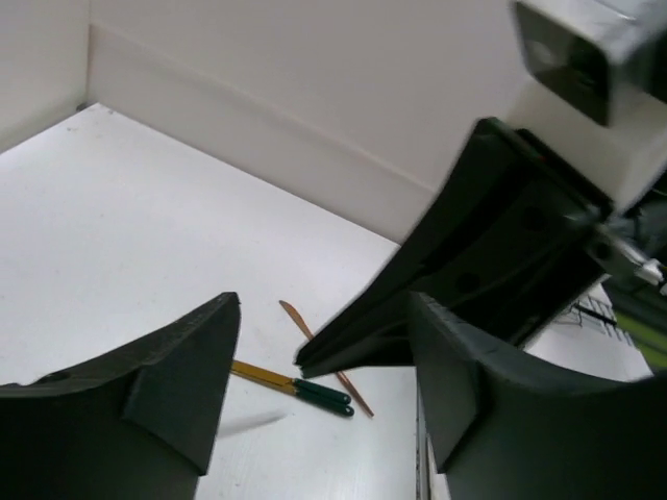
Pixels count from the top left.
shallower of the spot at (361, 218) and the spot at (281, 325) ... spot at (281, 325)
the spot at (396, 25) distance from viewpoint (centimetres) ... 63.1
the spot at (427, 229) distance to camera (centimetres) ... 16.7
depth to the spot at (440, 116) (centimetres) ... 70.8
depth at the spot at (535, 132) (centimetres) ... 15.8
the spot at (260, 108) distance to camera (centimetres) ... 73.9
